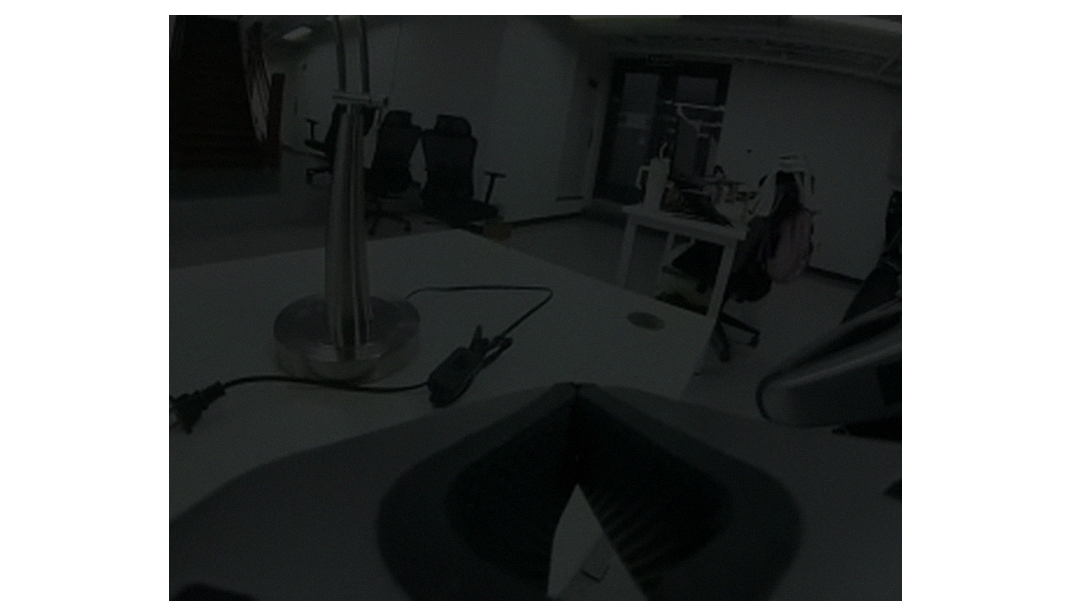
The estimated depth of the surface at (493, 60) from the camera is 289 centimetres.
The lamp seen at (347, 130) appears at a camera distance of 26 centimetres.
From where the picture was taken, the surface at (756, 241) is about 161 centimetres away.
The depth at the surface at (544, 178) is 414 centimetres.
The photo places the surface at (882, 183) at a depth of 290 centimetres.
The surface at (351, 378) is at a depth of 31 centimetres.
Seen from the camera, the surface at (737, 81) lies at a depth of 344 centimetres.
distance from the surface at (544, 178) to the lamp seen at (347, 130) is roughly 415 centimetres
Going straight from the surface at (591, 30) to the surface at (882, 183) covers 429 centimetres.
